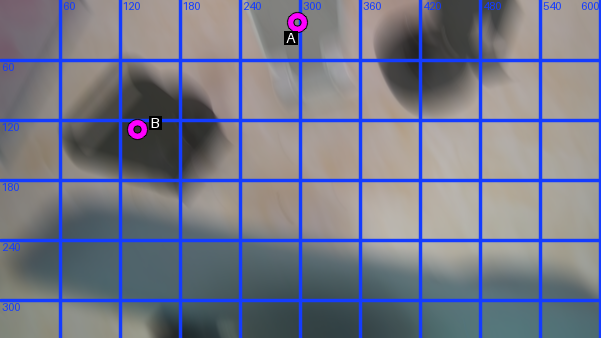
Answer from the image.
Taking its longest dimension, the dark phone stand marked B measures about 8.9 centimetres.
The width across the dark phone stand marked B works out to 6.1 centimetres.
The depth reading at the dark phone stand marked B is 15.7 centimetres.
